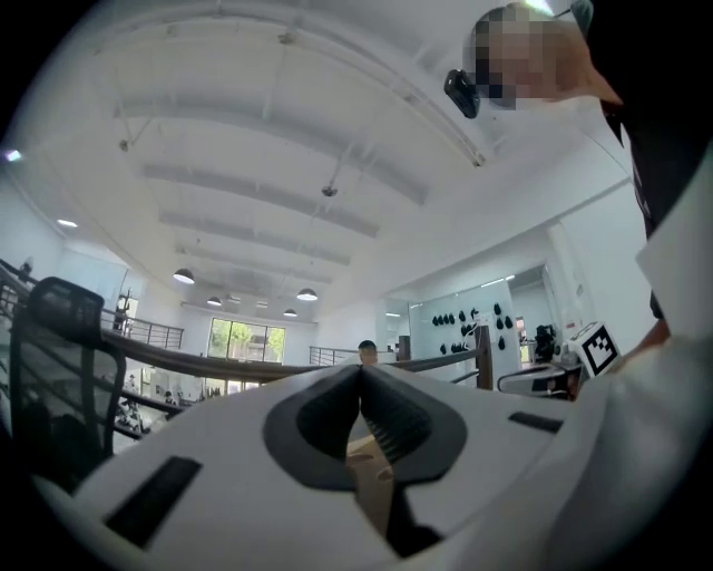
What distance is the point at (211, 215) from the camera at?

3.15 meters

What distance is the point at (441, 183) from the camera at?

2.50 meters

What distance is the point at (417, 309) from the camera at?

4.89 meters

What distance is the point at (217, 248) from the camera at?

4.07 meters

